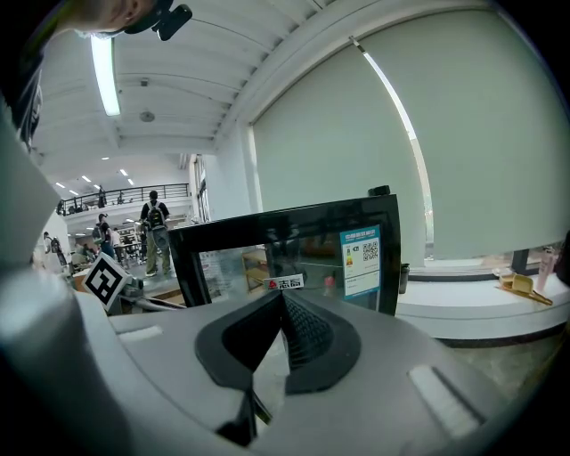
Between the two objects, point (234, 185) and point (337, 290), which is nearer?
point (337, 290)

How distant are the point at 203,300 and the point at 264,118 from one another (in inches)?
83.13

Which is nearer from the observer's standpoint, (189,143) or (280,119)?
(280,119)

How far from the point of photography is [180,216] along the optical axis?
18.096 feet

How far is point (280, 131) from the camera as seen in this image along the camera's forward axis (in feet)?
4.686

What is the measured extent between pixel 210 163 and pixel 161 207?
1.484 m

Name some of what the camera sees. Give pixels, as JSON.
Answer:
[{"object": "blue label", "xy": [361, 259]}]

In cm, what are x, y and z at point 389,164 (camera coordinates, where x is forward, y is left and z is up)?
(75.9, -76.2, 43.1)

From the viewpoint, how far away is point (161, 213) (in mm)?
2166

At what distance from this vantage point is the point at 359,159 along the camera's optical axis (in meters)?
0.908

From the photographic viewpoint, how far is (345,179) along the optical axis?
40.34 inches

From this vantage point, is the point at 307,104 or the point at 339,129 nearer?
the point at 339,129

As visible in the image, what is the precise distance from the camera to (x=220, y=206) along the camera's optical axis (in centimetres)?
264.5

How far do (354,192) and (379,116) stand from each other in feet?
2.081

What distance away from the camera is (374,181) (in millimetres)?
864

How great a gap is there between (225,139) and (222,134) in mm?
122

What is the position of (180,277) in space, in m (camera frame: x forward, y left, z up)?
(0.187, 0.172, -0.089)

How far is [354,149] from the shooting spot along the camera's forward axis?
2.991ft
